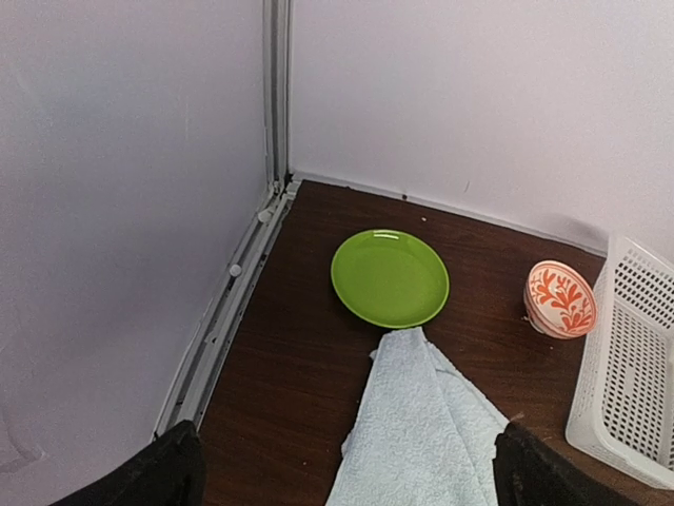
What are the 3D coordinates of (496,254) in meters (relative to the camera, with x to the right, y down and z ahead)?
(0.231, -0.014, 0.510)

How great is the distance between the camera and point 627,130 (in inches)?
15.52

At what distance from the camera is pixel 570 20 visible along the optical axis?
31.7 centimetres

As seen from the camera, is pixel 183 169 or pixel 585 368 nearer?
pixel 183 169

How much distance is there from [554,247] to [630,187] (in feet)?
0.583

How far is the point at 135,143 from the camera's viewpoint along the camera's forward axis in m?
0.227

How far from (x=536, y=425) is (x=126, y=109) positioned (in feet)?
1.662

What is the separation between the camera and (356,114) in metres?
0.499

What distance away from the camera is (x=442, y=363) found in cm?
37.2

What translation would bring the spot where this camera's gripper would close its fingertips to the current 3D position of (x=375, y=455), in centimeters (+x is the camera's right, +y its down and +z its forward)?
(2.7, 12.8, 20.7)

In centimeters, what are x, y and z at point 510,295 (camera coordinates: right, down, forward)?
(23.2, 4.5, 46.2)

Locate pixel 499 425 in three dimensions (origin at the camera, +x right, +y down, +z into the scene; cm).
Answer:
(16.4, 17.2, 32.7)

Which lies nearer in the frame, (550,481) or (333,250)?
(550,481)

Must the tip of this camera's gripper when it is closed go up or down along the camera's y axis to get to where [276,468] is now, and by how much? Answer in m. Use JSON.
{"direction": "down", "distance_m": 0.146}

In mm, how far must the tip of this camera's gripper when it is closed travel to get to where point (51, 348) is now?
209

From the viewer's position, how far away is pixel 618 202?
48.6 centimetres

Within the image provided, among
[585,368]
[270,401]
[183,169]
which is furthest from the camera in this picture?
[585,368]

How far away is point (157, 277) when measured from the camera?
0.306 m

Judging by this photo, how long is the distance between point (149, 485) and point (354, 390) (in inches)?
12.35

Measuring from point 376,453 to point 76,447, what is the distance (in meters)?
0.264

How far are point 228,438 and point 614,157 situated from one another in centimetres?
65.2

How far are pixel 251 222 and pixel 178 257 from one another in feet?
0.710

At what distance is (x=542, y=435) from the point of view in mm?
339

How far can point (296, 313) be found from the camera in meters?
0.412

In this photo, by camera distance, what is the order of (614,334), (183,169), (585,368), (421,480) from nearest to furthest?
(421,480)
(183,169)
(585,368)
(614,334)

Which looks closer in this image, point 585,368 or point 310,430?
point 310,430

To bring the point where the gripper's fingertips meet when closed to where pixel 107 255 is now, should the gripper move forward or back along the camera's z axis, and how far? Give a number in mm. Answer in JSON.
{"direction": "forward", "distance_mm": 131}
